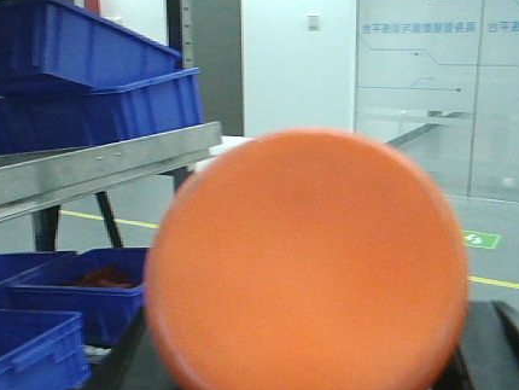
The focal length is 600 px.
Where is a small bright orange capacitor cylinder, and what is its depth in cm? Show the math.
Position in the image: (305, 274)
Opposite edges: (170, 204), (445, 365)
Size in the image = √((445 − 170)² + (365 − 204)²) = 319 px
Real size ≈ 4.3 cm
Distance from the camera = focal length × real size / size in the image = 600 × 4.3 / 319 = 8.1 cm
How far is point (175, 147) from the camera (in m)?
1.100
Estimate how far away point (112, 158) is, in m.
1.047
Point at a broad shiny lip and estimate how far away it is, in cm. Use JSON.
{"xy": [60, 169], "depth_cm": 102.6}
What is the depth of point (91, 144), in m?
1.072
